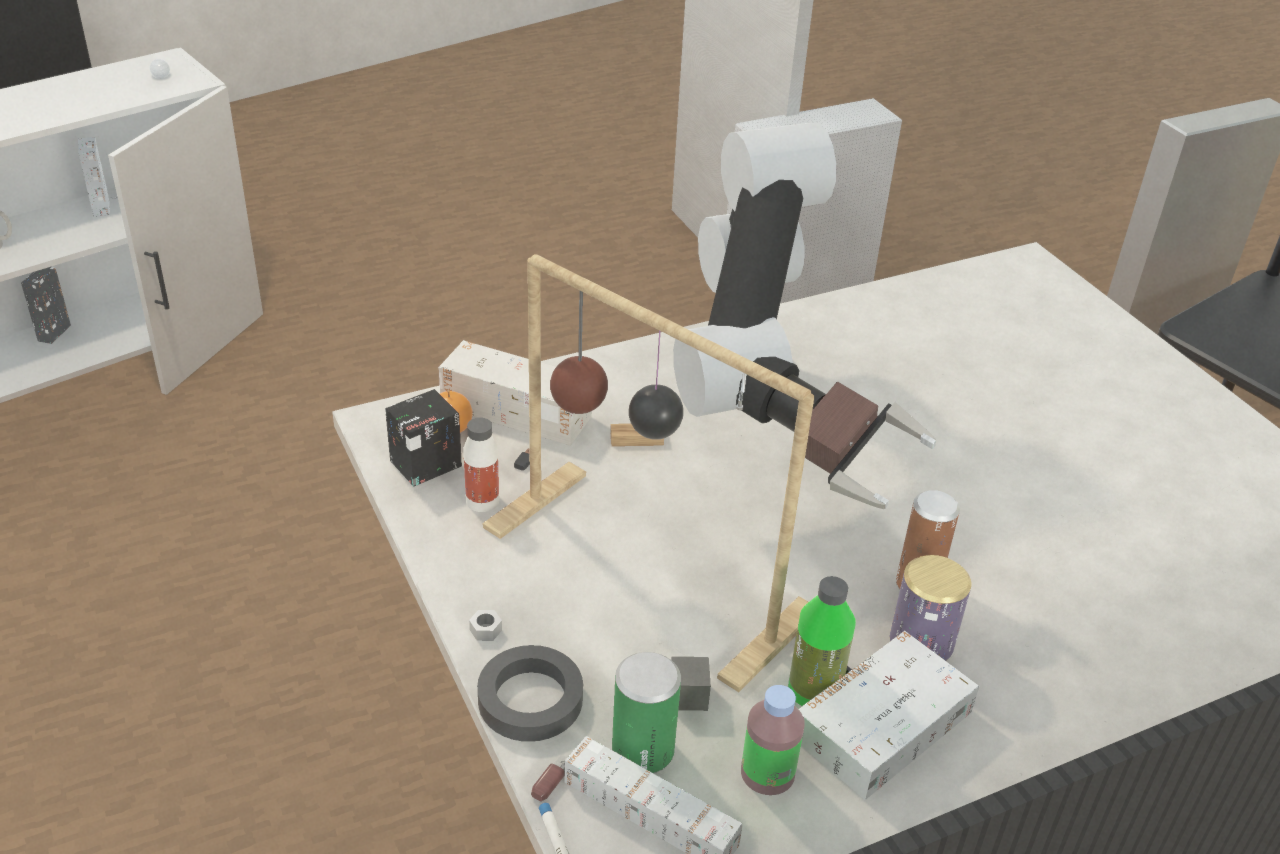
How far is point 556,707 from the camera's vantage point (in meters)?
1.437

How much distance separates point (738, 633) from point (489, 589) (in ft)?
0.977

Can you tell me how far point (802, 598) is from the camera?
5.230 ft

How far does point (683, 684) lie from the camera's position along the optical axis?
1.447m

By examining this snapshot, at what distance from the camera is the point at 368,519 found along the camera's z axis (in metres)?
2.899

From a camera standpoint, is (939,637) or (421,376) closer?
(939,637)

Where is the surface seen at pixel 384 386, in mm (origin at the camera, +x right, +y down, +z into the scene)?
(-617, -98, 3264)

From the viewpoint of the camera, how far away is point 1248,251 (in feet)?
12.925

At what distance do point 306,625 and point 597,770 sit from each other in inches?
56.48

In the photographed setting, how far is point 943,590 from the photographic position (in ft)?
4.844

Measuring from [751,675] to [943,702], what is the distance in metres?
0.209

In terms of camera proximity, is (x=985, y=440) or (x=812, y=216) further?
(x=812, y=216)

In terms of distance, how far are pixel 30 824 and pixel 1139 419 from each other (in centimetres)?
190.0

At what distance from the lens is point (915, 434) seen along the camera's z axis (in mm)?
1550

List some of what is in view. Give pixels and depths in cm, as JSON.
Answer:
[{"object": "can", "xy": [932, 603], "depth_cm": 147.0}, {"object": "ball", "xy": [656, 411], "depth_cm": 145.4}]

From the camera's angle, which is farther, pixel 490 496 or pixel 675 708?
pixel 490 496

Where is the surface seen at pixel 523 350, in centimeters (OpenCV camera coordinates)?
(-29.3, -19.2, 340.4)

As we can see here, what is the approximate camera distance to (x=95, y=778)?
2359 mm
